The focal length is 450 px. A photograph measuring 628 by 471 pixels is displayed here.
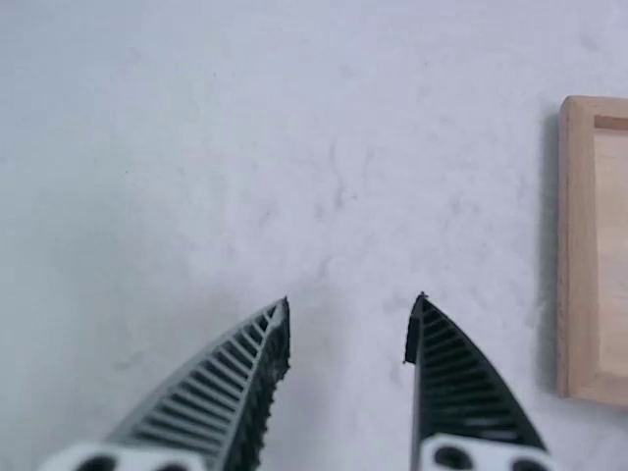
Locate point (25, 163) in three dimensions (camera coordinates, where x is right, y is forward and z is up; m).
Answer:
(-0.119, 0.192, 0.028)

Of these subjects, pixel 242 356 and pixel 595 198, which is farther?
pixel 595 198

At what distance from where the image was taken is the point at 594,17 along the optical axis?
189 millimetres

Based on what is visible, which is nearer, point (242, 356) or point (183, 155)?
point (242, 356)

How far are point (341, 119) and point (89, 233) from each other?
111 millimetres

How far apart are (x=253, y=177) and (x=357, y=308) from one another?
0.219ft

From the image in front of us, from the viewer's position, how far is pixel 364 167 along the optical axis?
0.581 ft

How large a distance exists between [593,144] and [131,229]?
17.8 cm

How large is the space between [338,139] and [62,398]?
140 millimetres

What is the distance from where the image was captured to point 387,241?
0.167 metres

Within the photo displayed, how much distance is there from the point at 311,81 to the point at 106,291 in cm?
11.9

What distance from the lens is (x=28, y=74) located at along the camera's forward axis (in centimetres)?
20.8

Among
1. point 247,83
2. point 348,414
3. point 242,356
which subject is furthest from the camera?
point 247,83

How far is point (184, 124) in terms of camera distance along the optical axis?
0.627ft

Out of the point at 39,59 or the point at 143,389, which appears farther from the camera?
the point at 39,59

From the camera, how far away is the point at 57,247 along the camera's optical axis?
17.7cm

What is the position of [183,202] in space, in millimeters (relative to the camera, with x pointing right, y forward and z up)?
(-48, 179, 11)

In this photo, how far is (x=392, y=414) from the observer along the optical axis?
0.145 m

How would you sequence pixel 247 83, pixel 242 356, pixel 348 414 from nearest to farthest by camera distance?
pixel 242 356 → pixel 348 414 → pixel 247 83

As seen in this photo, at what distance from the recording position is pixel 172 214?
0.177 m

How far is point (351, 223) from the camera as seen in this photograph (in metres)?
0.170

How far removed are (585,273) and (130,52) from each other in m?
0.206

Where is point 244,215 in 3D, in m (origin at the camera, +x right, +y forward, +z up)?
(-0.023, 0.175, 0.006)
